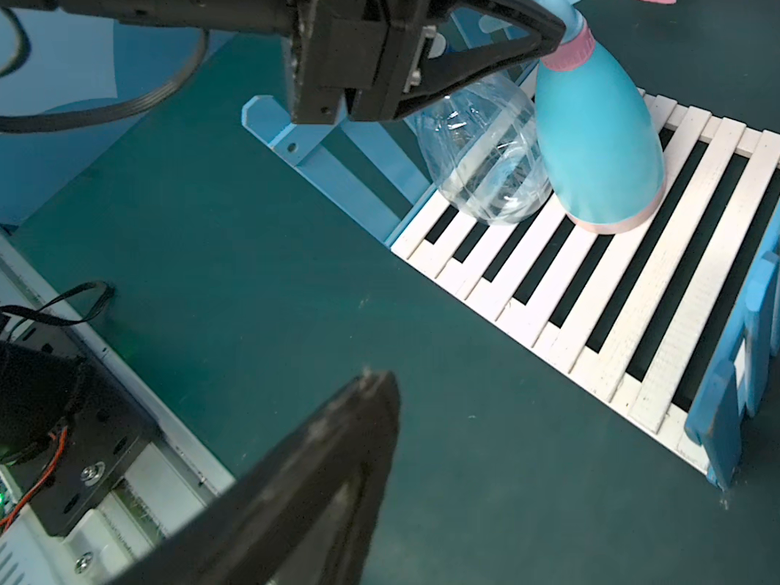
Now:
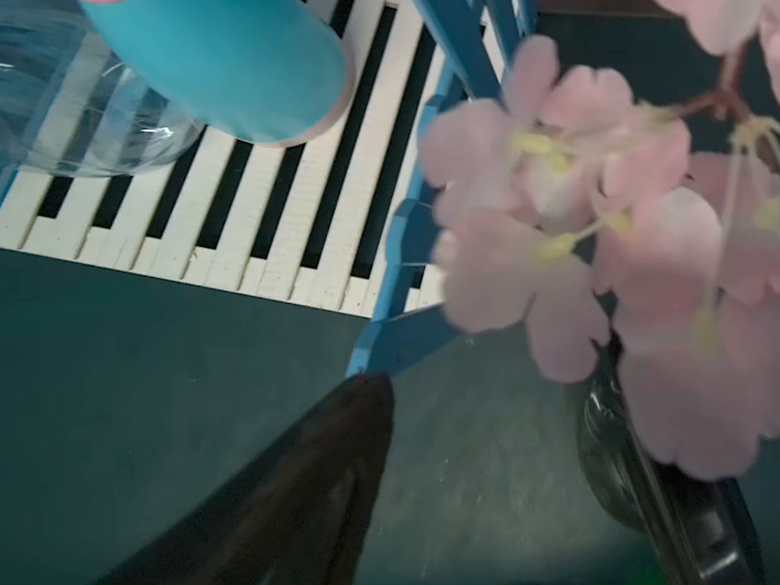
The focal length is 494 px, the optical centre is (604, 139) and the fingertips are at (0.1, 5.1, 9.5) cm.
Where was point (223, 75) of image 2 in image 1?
[590, 152]
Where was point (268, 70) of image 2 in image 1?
[617, 159]
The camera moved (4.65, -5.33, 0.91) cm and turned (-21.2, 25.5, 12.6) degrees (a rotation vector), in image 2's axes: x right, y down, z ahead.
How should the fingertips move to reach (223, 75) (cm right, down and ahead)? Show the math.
In image 1: (590, 152)
Lens distortion: small
With the camera's turn undone = (590, 152) rotated by (21.2, -25.5, -12.6) degrees = (322, -19)
Disparity in x = 322 - 223 = 99 px
Pixels from centre = 322 - 604 = -282 px
Depth = (focal length * move right - pixels from centre * move ahead) / disparity = (494 * 4.65 - (-282) * 0.91) / 99 = (2297.1 - (-256.62)) / 99 = 2553.72 / 99 = 25.8 cm
Right of the camera: about -20.0 cm
Down from the camera: about -3.1 cm
From the fingertips = (right, down, depth) - fingertips = (-20.0, -3.1, 25.8) - (0.1, 5.1, 9.5) = (-20.1, -8.2, 16.3) cm
Between the fingers? no
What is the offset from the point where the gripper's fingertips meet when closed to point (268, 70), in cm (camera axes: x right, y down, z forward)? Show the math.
In image 1: (617, 159)
Lens distortion: small
With the camera's turn undone = (617, 159) rotated by (21.2, -25.5, -12.6) degrees = (359, -15)
Disparity in x = 359 - 268 = 91 px
Pixels from centre = 359 - 604 = -245 px
Depth = (focal length * move right - pixels from centre * move ahead) / disparity = (494 * 4.65 - (-245) * 0.91) / 91 = (2297.1 - (-222.95)) / 91 = 2520.05 / 91 = 27.7 cm
Right of the camera: about -18.9 cm
Down from the camera: about -3.6 cm
From the fingertips = (right, down, depth) - fingertips = (-18.9, -3.6, 27.7) - (0.1, 5.1, 9.5) = (-19.0, -8.7, 18.2) cm
Between the fingers? no
